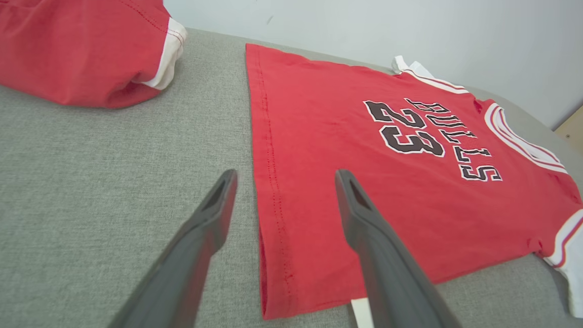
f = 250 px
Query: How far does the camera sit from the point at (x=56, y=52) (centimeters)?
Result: ~17.5cm.
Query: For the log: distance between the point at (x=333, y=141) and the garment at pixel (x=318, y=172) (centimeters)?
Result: ~4.5cm.
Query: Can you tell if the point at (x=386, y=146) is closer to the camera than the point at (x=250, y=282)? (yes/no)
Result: No.
